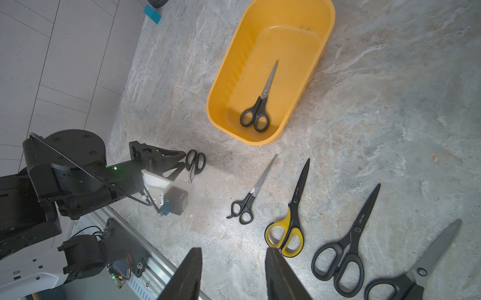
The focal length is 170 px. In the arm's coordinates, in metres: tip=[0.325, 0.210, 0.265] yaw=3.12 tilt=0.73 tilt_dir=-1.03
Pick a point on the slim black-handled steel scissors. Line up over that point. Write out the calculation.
Slim black-handled steel scissors: pixel (351, 239)
Where the gripper would land: (290, 205)
Gap right in the picture: about 0.093 m
Gap up in the picture: about -0.044 m
Picture right, in the arm's axes = (cos(yaw), sin(yaw)) = (cos(3.12), sin(3.12)) = (-1.000, 0.022)
Picture up, in the arm's axes = (-sin(yaw), cos(yaw)) = (-0.022, -1.000)
Move = gap right * picture right + gap up * picture up = 0.093 * (-1.000, 0.022) + (-0.044) * (-0.022, -1.000) = (-0.092, 0.046) m
New position = tip + move = (0.325, 0.210) + (-0.092, 0.046) = (0.233, 0.256) m
Distance to move = sqrt((-0.092)^2 + 0.046^2) = 0.103 m
Lined up already (within 0.02 m)? 0.103 >= 0.02, so no
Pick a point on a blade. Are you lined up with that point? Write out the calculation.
Blade: pixel (271, 76)
Where the gripper would land: (290, 205)
Gap right in the picture: about -0.029 m
Gap up in the picture: about 0.248 m
Picture right, in the arm's axes = (cos(yaw), sin(yaw)) = (cos(3.12), sin(3.12)) = (-1.000, 0.022)
Picture up, in the arm's axes = (-sin(yaw), cos(yaw)) = (-0.022, -1.000)
Move = gap right * picture right + gap up * picture up = -0.029 * (-1.000, 0.022) + 0.248 * (-0.022, -1.000) = (0.024, -0.249) m
New position = tip + move = (0.325, 0.210) + (0.024, -0.249) = (0.349, -0.039) m
Distance to move = sqrt(0.024^2 + (-0.249)^2) = 0.250 m
Lined up (within 0.02 m)? 0.250 >= 0.02, so no
